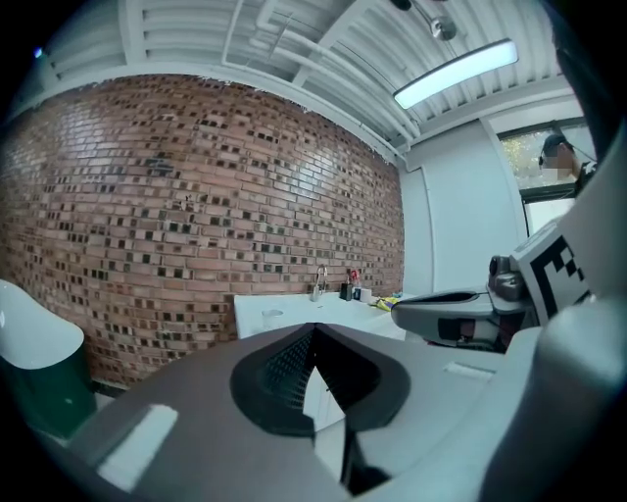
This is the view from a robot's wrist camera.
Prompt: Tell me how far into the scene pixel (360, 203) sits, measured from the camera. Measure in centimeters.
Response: 134 cm.

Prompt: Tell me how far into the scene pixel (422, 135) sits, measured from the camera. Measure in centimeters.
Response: 136 cm.

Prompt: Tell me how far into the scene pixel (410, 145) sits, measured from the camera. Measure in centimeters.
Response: 155 cm.

